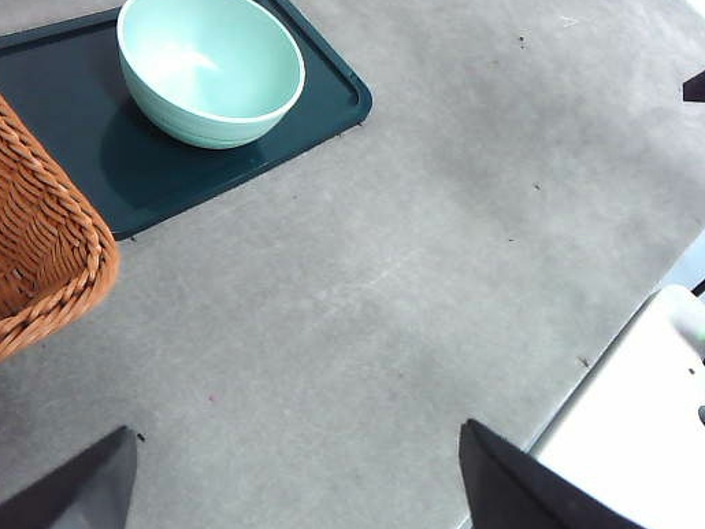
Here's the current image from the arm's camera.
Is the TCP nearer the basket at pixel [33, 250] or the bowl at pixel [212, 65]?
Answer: The basket
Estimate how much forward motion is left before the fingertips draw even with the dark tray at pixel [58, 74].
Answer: Approx. 336 mm
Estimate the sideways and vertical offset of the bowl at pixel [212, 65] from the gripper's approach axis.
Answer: 66 mm to the left, then 66 mm up
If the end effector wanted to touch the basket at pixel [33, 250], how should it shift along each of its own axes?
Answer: 140 mm to the left, then 23 mm down, then 207 mm forward
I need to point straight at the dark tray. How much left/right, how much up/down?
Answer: 163 mm to the left, then 61 mm up
